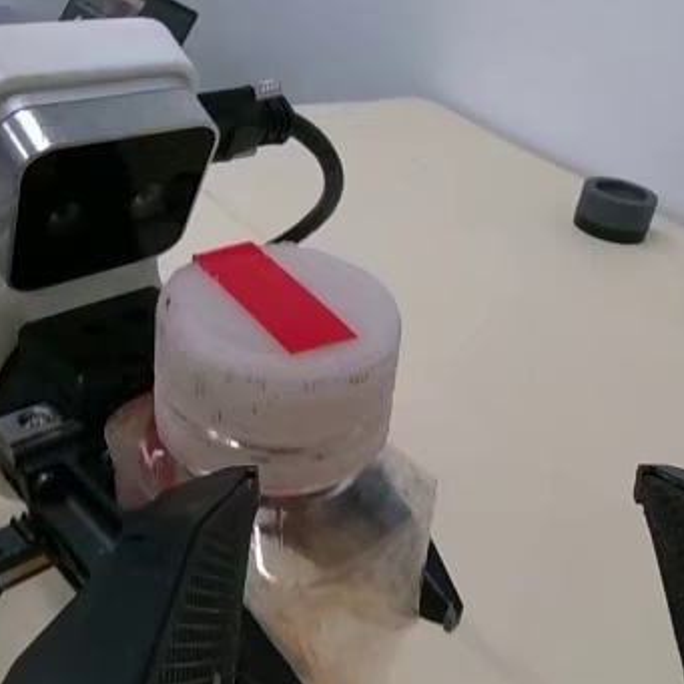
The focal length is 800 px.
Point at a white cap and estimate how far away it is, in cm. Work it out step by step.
Position in the image: (301, 414)
Endpoints: (155, 362), (393, 374)
Apparent span = √((393 - 155)² + (374 - 362)²) = 238 px
Physical span ≈ 3.8 cm
Distance = focal length · physical span / apparent span = 800 · 3.8 / 238 = 12.8 cm
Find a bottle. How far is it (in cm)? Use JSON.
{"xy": [279, 335], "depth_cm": 12.2}
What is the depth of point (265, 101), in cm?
19.0
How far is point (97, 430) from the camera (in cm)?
16.9
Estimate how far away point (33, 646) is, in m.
0.066
